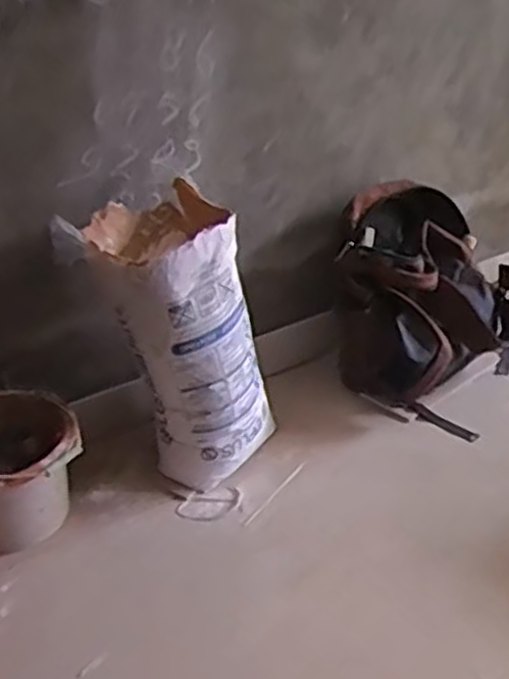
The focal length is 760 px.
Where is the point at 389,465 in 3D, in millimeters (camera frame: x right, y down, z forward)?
(267, 249, 1494)

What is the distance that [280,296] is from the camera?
182.4 centimetres

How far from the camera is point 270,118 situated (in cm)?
160.0

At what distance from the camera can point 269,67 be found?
1.561 m

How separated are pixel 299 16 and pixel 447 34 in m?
0.387

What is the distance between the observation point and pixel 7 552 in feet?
4.380

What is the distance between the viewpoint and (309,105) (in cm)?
163.4

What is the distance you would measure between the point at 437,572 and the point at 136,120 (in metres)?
0.980

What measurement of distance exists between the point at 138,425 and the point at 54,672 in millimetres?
596

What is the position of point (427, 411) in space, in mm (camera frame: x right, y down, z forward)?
(369, 155, 1607)

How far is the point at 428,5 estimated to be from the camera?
1.686 meters

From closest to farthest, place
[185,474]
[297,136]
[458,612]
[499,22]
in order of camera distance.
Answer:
[458,612] < [185,474] < [297,136] < [499,22]

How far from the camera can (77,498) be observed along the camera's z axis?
59.63 inches

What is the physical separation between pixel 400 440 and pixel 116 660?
28.79 inches

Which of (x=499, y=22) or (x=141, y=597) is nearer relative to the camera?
(x=141, y=597)

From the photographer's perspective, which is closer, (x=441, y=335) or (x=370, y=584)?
(x=370, y=584)

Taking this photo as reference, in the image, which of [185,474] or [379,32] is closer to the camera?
[185,474]

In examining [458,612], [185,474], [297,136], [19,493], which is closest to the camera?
[458,612]

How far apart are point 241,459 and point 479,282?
69.3 centimetres

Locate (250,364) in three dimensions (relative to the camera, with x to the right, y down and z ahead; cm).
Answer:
(-0.8, 4.7, 143.0)

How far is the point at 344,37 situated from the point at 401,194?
349 mm

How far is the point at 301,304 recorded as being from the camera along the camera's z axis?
1.866m

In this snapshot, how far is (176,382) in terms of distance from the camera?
133.4 centimetres
